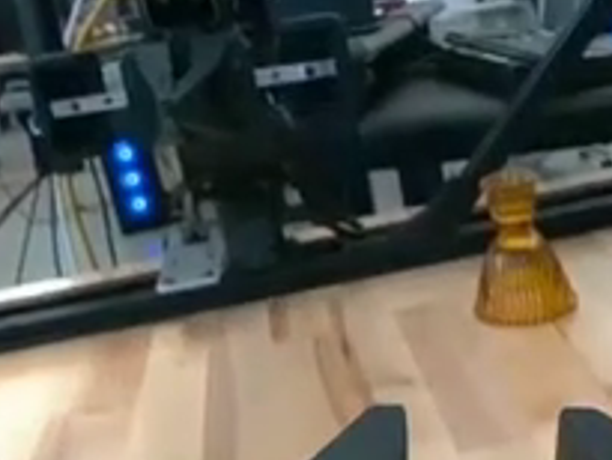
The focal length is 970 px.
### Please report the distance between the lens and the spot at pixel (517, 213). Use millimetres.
About 657 millimetres.

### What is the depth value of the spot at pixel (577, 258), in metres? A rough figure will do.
Depth: 0.76 metres.

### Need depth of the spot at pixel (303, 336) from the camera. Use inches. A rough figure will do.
The spot at pixel (303, 336) sits about 28 inches away.

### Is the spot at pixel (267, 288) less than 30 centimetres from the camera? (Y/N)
N

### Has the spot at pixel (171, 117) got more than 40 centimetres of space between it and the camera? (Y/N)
Y

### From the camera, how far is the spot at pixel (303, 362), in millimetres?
Roughly 663 millimetres.

